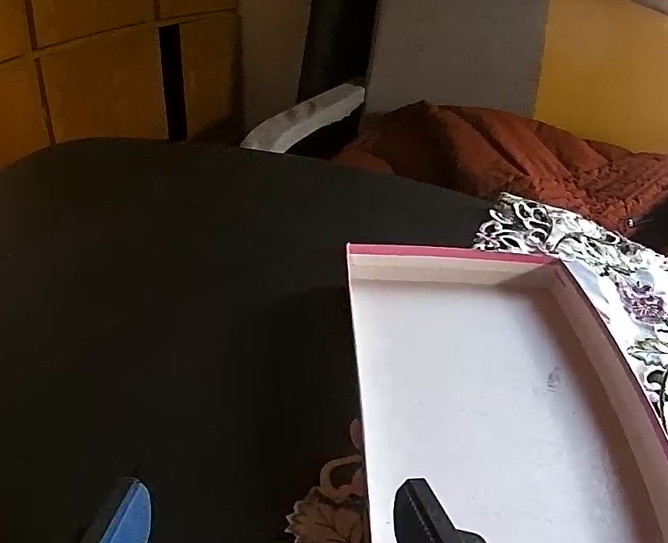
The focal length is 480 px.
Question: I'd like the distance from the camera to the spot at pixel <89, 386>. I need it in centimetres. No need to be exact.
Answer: Close to 28cm.

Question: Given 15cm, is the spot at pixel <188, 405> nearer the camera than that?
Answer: No

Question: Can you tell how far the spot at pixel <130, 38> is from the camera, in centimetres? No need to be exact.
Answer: The camera is 96cm from the spot at pixel <130, 38>.

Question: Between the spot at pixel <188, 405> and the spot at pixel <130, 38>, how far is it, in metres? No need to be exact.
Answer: It comes to 1.01m.

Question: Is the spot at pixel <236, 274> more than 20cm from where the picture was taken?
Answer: Yes

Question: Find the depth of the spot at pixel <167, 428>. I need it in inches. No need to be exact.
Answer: 10in, roughly.

